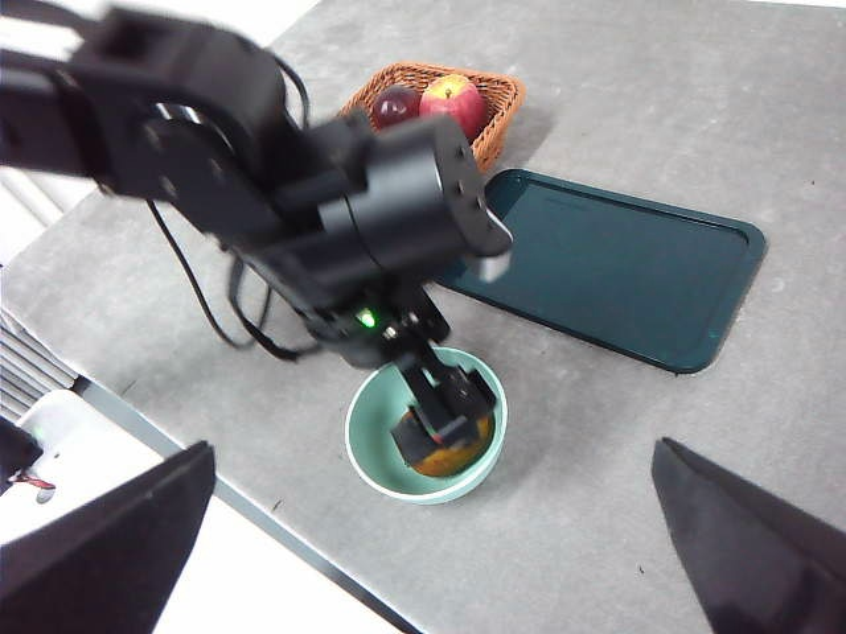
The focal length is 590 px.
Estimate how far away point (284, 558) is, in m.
0.453
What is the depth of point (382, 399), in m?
0.462
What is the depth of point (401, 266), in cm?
28.4
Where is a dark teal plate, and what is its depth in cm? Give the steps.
Pixel: (608, 264)
Edge pixels: (505, 223), (738, 308)
Size in pixels = √((738 - 505)² + (308 - 223)²) = 248 px
Actual size ≈ 22.4 cm
Depth = focal length × actual size / size in pixels = 590 × 22.4 / 248 = 53.3 cm
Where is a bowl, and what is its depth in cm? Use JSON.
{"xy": [377, 451], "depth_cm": 45.0}
